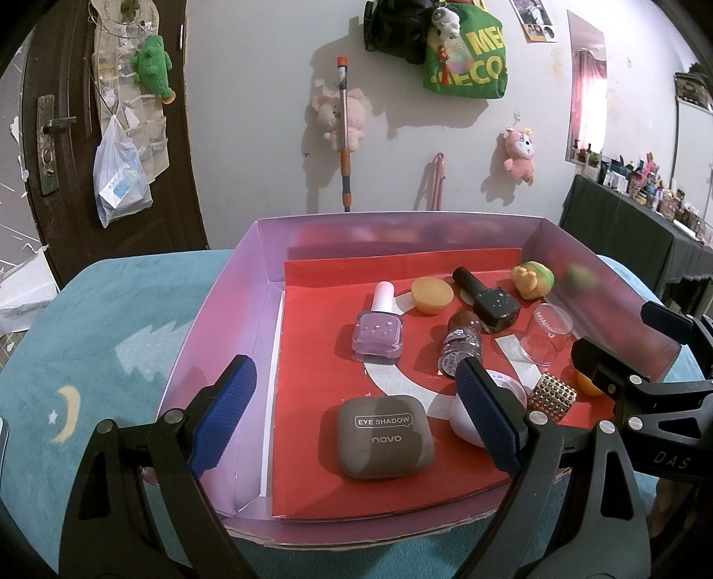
From the camera's view, to reach the grey eye-shadow case near column 384, row 439, which way must the teal cloth near column 129, row 340 travel horizontally? Right.
Going by the photo, to move the lilac nail-polish bottle near column 377, row 340 to where the pink-walled box near column 239, row 318 is, would you go right or left? Left.
The pink-walled box near column 239, row 318 doesn't move. Which direction in the frame, up or down, does the grey eye-shadow case near column 384, row 439 have to travel to reach it? Up.
Is the lilac nail-polish bottle near column 377, row 340 wider than 6 cm across? (Y/N) N.
Does the lilac nail-polish bottle near column 377, row 340 have to move farther from or closer to the camera to get to the grey eye-shadow case near column 384, row 439? Closer.
Destination is the pink-walled box near column 239, row 318. Moving the grey eye-shadow case near column 384, row 439 there: closer to the camera or farther from the camera? Farther.
